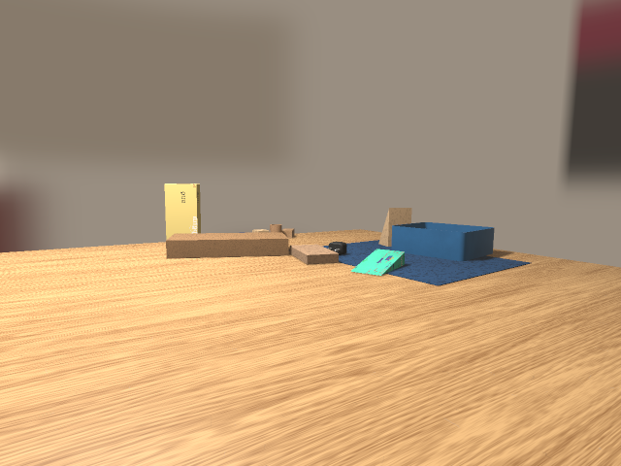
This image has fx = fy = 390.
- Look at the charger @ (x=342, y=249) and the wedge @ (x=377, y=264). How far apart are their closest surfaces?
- 8.3 cm
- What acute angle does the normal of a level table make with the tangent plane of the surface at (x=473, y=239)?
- 0 degrees
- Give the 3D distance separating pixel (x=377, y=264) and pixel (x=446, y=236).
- 18.9 cm
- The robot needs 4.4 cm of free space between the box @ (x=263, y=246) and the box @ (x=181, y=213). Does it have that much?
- yep
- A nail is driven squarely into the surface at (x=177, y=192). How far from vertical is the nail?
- 90 degrees
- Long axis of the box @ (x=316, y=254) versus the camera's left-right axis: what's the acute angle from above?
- 72 degrees
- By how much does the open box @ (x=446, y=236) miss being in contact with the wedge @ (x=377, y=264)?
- 11.2 cm
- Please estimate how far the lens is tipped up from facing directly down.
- 83 degrees
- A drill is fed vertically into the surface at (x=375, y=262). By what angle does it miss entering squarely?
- 13 degrees
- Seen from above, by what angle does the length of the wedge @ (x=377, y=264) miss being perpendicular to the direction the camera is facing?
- 57 degrees
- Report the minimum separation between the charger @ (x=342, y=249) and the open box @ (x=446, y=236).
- 11.4 cm
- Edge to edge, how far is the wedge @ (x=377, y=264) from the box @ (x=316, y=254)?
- 5.2 cm
